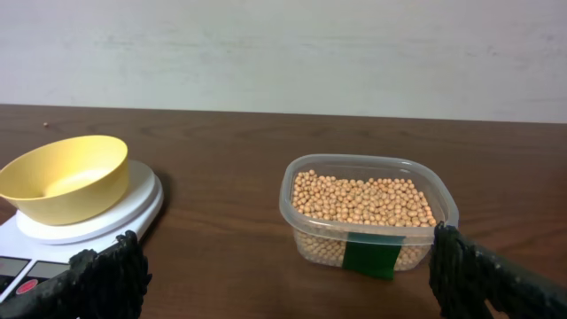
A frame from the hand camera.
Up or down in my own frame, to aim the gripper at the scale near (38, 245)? Down
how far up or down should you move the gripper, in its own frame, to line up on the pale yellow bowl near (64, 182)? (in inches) Down by 3.7 inches
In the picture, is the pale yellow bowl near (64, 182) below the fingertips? No
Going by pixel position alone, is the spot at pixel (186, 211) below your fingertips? No
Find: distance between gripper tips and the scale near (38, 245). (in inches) 12.3 inches
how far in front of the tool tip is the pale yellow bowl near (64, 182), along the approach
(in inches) 8.7 inches
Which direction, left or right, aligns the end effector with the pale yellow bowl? Left
